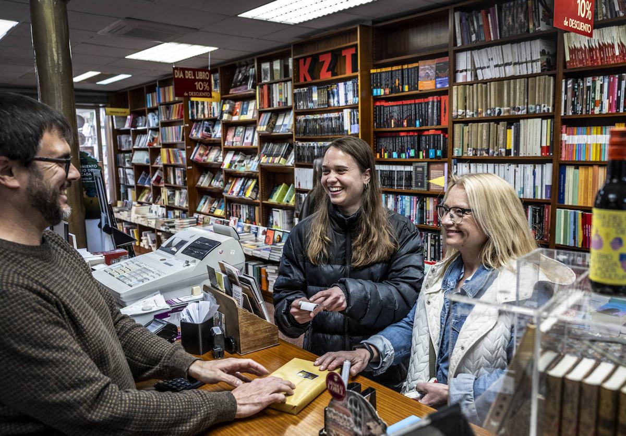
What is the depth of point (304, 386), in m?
1.464
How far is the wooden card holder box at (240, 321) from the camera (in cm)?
182.4
